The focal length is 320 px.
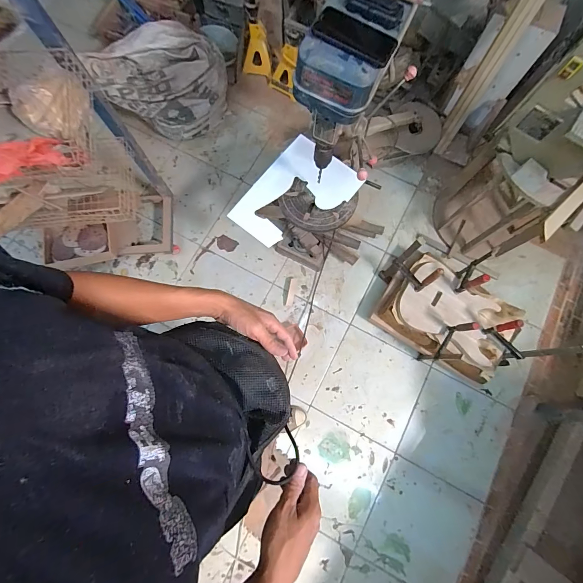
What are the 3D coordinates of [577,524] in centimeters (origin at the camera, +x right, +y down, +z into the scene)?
(116.5, 95.0, 129.3)

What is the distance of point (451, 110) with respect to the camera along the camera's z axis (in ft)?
4.972

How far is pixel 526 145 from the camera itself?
1.021 meters

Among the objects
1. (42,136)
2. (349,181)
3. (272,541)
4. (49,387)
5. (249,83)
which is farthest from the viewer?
(249,83)

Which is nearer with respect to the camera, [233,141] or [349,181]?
[349,181]

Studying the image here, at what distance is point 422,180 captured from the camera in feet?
5.401

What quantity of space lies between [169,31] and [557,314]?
6.843 ft

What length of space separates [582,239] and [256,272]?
5.149 ft

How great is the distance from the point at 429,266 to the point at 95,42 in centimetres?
204.2

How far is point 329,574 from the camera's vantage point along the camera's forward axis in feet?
4.035

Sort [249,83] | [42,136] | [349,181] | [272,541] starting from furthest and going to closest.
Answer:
[249,83]
[349,181]
[42,136]
[272,541]

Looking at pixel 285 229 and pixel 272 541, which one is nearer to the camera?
pixel 272 541

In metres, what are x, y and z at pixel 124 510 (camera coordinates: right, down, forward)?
(-0.104, 0.137, 0.198)

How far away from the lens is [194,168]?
63.45 inches

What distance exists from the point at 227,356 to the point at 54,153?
26.09 inches

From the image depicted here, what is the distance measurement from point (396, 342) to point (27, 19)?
1499 millimetres

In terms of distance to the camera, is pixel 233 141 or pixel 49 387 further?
pixel 233 141

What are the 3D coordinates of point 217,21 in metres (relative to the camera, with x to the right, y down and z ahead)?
(-0.393, -1.442, 1.693)

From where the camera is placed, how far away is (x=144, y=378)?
0.263m

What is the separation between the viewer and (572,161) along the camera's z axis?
38.43 inches

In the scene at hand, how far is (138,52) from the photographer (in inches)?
50.84

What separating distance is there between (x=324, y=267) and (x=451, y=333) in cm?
60.7

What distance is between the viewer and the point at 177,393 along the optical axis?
299mm
